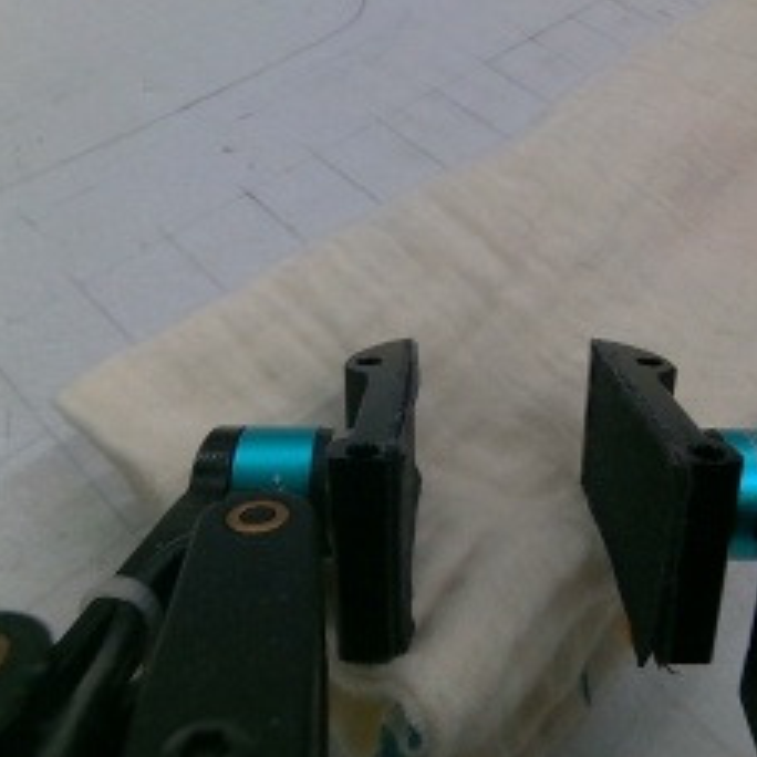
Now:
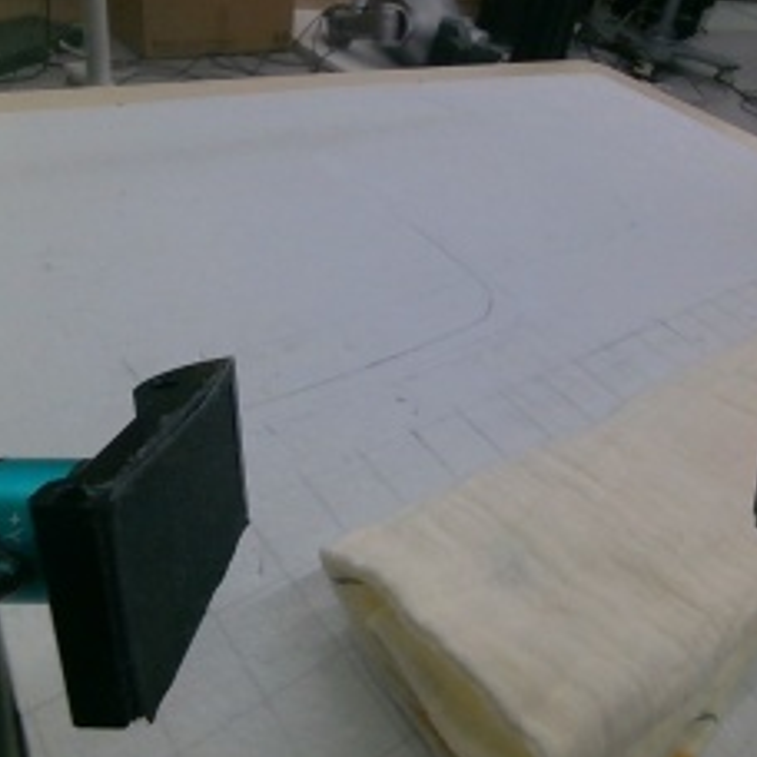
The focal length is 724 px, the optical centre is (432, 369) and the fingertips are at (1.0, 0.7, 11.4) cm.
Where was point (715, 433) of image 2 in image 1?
[692, 142]
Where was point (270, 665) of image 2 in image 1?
[19, 570]
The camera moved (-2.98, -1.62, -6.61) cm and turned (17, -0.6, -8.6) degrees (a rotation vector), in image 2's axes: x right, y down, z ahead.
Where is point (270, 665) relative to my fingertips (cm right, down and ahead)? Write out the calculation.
In image 1: (19, 570)
Lens distortion: small
With the camera's turn undone = (19, 570) rotated by (-17, 0.6, 8.6) degrees = (-68, 751)
Parallax in x = -68 - 270 = -338 px
Pixels from centre = -68 - 432 = -500 px
Depth = (focal length * move right - pixels from centre * move ahead) / parallax = (724 * (-2.98) - (-500) * (-6.61)) / (-338) = (-2157.52 - 3305) / (-338) = -5462.52 / (-338) = 16.2 cm
Right of the camera = (x - centre x) * depth / focal length = (270 - 432) * 16.2 / 724 = -3.6 cm
Down from the camera = (y - centre y) * depth / focal length = (665 - 369) * 16.2 / 724 = 6.6 cm
From the fingertips = (right, down, depth) - fingertips = (-3.6, 6.6, 16.2) - (1.0, 0.7, 11.4) = (-4.6, 5.9, 4.8) cm
Is that point where the fingertips would close? no
